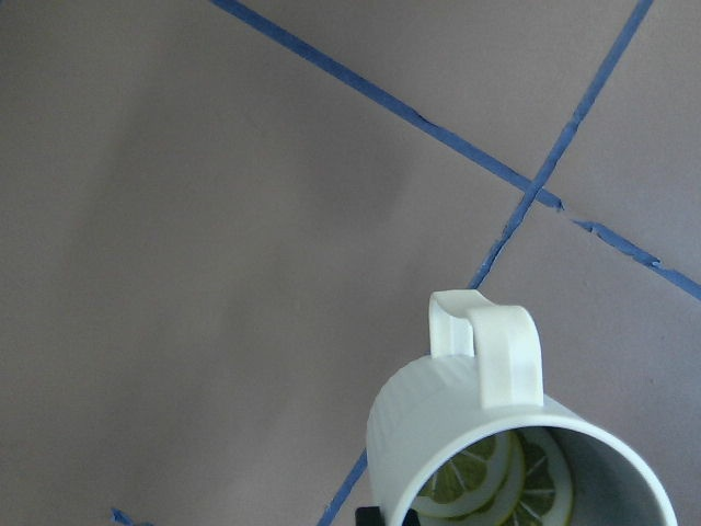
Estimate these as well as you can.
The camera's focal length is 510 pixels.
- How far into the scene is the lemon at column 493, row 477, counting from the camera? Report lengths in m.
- About 0.179 m
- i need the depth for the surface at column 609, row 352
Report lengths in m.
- About 0.422 m
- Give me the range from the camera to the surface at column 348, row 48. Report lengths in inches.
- About 14.4 in
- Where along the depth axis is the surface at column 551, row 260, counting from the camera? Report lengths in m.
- About 0.404 m
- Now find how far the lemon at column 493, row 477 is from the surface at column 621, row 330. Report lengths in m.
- About 0.297 m
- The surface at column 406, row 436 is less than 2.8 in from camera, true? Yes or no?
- No
